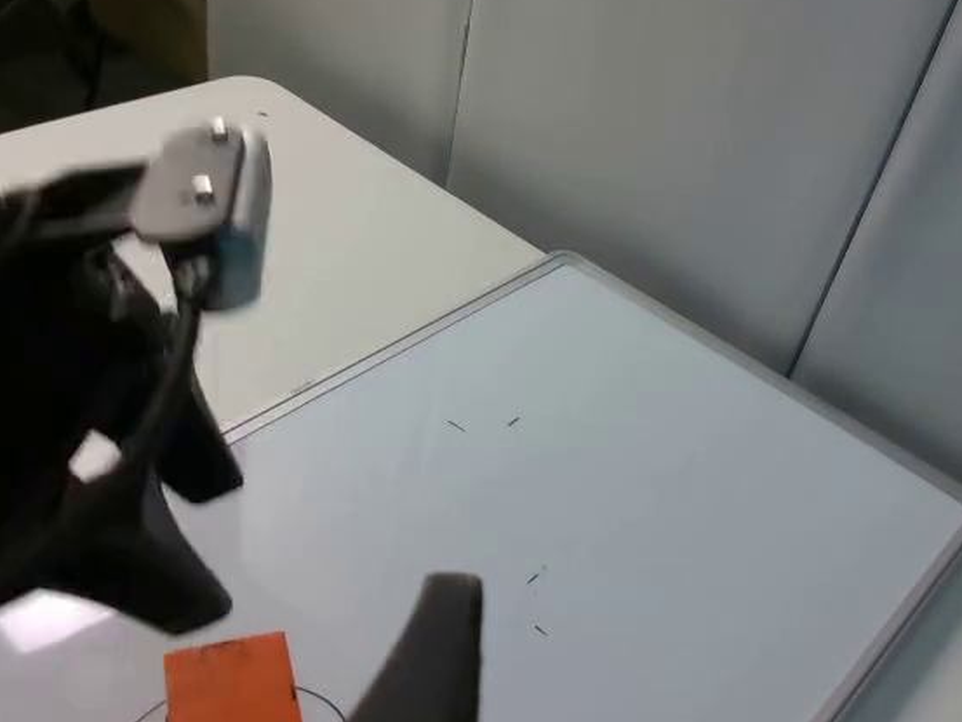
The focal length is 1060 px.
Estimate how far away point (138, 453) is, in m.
0.30
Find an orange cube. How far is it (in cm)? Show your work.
Pixel: (232, 691)
Edge pixels: (167, 699), (296, 692)
Apparent span = √((296 − 167)² + (699 − 692)²) = 129 px
Real span ≈ 5.1 cm
Distance from the camera = focal length × real span ÷ apparent span = 1060 × 5.1 ÷ 129 = 41.9 cm
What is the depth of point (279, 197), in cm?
93.6
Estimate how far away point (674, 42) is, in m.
0.81
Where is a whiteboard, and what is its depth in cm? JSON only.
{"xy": [703, 554], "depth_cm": 67.1}
